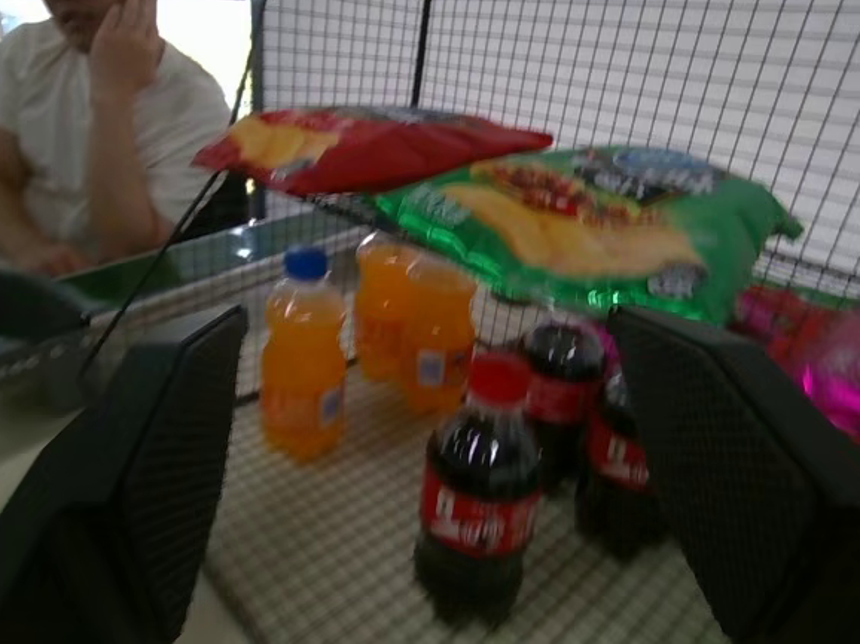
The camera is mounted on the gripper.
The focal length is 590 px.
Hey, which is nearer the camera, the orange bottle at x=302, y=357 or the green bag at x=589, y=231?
The green bag is closer.
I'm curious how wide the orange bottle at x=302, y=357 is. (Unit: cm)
I'd estimate 5.5 centimeters.
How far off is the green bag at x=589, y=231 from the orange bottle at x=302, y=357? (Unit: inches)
My estimate is 8.8 inches.
